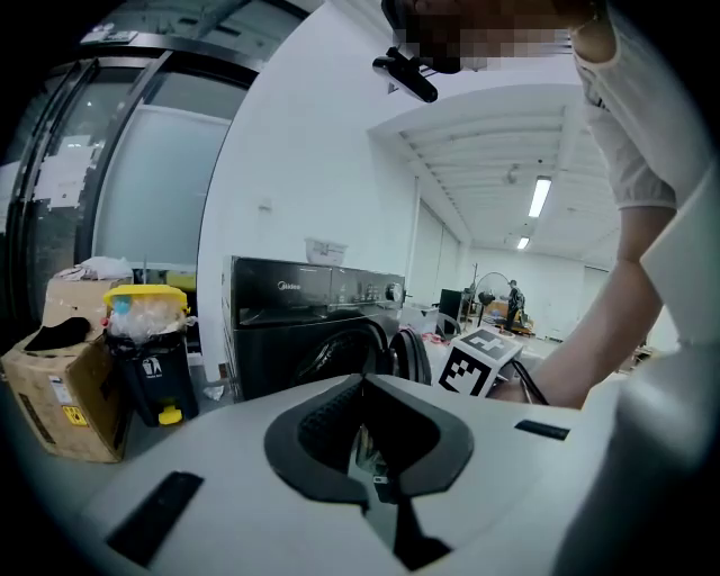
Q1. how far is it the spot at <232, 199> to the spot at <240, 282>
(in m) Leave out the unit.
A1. 0.981

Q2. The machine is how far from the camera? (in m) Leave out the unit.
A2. 0.357

